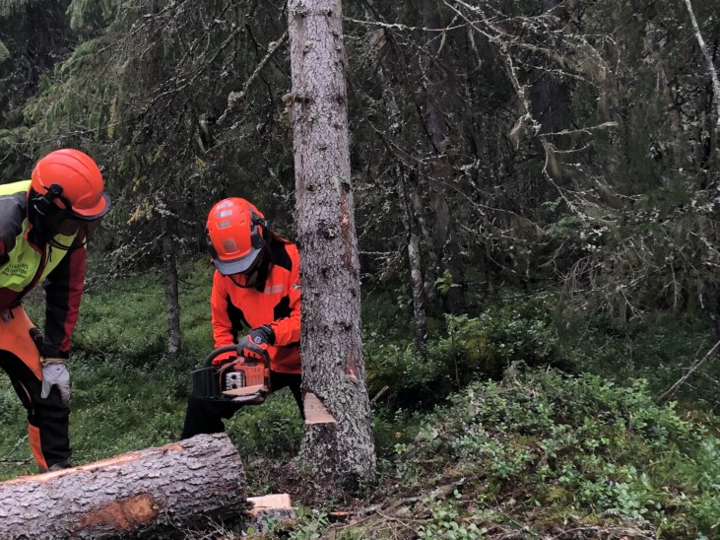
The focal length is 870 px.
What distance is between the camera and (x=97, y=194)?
17.2 ft

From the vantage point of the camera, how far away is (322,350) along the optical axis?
5646mm

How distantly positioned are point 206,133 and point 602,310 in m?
4.40

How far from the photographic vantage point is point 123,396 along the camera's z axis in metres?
9.54

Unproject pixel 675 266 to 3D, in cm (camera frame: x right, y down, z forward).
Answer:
(282, -2, 797)

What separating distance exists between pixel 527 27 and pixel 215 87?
2.70 metres

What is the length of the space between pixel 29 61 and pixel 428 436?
13232 mm

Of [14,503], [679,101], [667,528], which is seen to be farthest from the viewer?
[679,101]

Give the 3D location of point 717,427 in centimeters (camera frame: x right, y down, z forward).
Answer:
(269, 119, 668)

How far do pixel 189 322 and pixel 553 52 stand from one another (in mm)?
9232

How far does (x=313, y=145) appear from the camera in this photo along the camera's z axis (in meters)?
5.75

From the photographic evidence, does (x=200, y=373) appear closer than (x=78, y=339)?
Yes

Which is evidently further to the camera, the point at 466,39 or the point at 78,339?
the point at 78,339

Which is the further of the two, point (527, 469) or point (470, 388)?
point (470, 388)

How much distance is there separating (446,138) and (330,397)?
16.2 ft

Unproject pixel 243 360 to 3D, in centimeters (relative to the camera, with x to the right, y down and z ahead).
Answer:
(-79, 61, 577)

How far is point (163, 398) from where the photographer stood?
9180 millimetres

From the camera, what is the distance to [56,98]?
299 inches

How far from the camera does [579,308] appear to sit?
773 centimetres

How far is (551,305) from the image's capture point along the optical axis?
28.6 ft

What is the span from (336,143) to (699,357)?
16.8ft

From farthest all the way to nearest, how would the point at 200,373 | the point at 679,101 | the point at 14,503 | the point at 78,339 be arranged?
the point at 78,339 → the point at 679,101 → the point at 200,373 → the point at 14,503

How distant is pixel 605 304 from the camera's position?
7812 millimetres
